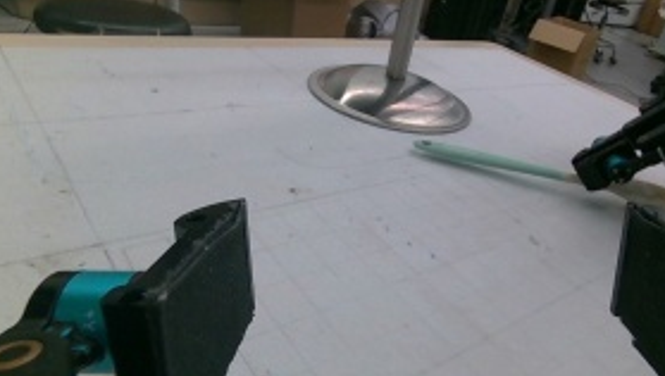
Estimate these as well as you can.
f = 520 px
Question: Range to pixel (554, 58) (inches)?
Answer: 111.5 in

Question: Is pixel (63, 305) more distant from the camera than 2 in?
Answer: yes

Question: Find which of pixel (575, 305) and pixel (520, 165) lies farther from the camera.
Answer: pixel (520, 165)

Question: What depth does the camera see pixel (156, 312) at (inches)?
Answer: 2.6 in

